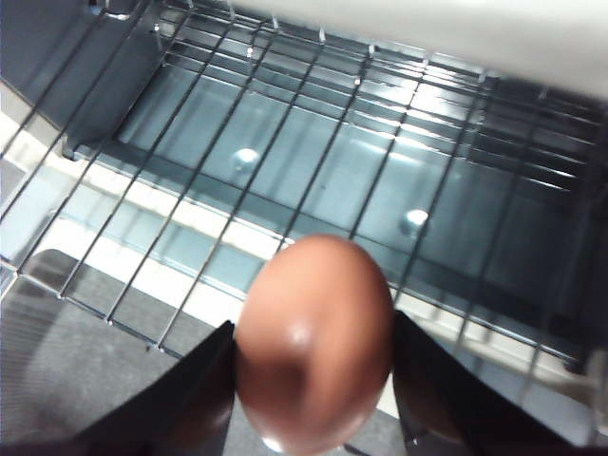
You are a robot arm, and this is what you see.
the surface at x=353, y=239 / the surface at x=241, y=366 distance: 0.124 m.
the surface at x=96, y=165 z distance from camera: 0.243 m.
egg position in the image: x=314, y=342
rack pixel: x=285, y=161
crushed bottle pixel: No crushed bottle in view.
